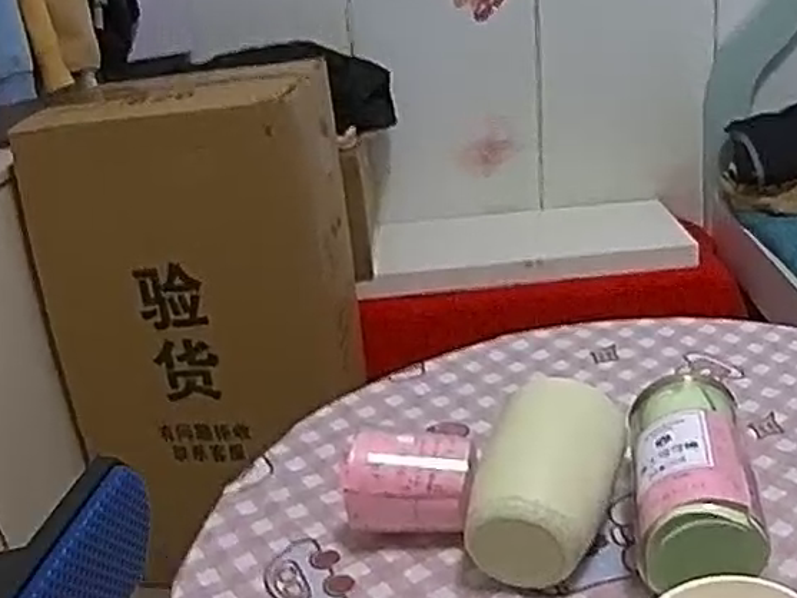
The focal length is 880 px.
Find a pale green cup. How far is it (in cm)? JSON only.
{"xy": [543, 502], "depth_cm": 42.6}
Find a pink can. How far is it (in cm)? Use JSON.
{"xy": [407, 481], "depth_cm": 47.4}
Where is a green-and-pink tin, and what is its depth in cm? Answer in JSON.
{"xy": [693, 495], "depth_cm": 41.4}
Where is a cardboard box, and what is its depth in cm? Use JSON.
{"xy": [189, 288], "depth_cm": 123.7}
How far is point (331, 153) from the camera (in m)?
1.422
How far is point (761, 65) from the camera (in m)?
1.922
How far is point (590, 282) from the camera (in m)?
1.678
